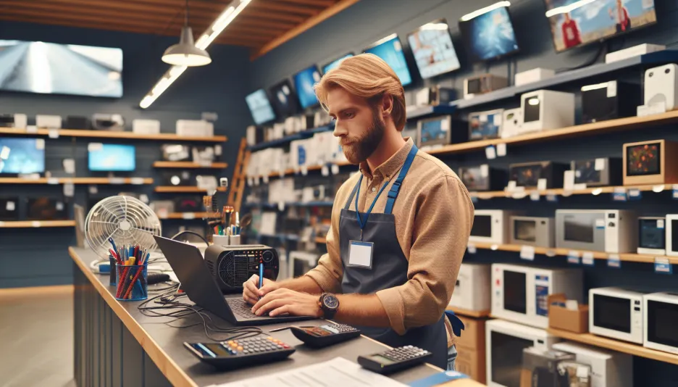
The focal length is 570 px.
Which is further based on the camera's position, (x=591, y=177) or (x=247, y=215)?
(x=591, y=177)

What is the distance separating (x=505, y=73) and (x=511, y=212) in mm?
1190

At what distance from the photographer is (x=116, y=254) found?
2123 mm

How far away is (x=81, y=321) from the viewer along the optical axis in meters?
3.74

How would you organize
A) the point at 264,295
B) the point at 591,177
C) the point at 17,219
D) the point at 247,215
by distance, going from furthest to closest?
the point at 17,219, the point at 591,177, the point at 247,215, the point at 264,295

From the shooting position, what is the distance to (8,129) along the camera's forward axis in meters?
7.66

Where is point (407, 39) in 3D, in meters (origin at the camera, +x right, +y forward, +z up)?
(0.65, 5.40, 1.47)

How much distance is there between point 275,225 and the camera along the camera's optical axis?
805 centimetres

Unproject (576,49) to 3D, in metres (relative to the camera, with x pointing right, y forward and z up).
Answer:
(1.72, 4.12, 1.04)

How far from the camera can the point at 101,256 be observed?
3.00 meters

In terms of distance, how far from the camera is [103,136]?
8406 mm

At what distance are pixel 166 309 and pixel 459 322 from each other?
1.00 metres

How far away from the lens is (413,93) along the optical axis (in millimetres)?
5684

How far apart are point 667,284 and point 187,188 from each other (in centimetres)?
683

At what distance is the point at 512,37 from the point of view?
14.3 feet

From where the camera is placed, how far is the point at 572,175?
3.76 meters

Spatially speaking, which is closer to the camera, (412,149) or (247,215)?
(412,149)

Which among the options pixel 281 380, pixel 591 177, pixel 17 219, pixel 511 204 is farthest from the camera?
pixel 17 219

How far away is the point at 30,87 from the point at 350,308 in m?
8.12

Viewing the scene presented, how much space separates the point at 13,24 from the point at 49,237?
3.12m

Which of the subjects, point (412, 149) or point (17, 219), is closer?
point (412, 149)

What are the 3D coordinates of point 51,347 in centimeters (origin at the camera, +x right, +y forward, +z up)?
(-253, 498, -135)

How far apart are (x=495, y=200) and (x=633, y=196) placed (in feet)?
4.77
